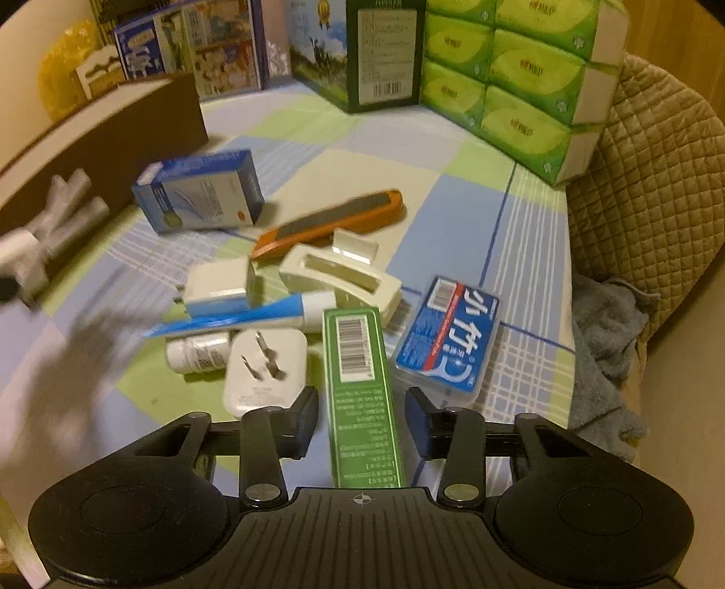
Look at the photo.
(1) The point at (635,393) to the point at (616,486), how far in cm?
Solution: approximately 68.3 cm
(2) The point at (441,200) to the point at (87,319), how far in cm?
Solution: approximately 36.1 cm
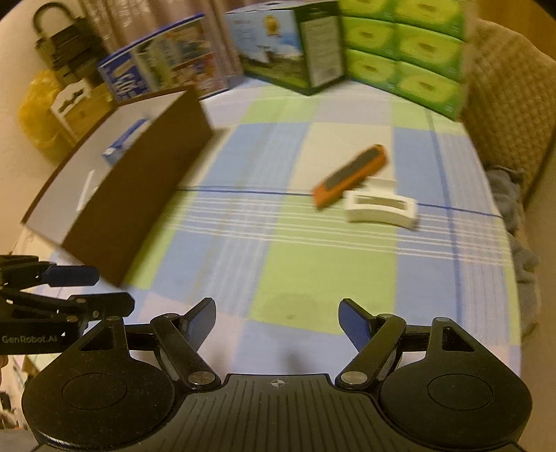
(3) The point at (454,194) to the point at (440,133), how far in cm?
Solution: approximately 14.4 cm
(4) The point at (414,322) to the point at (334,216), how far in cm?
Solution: approximately 15.7 cm
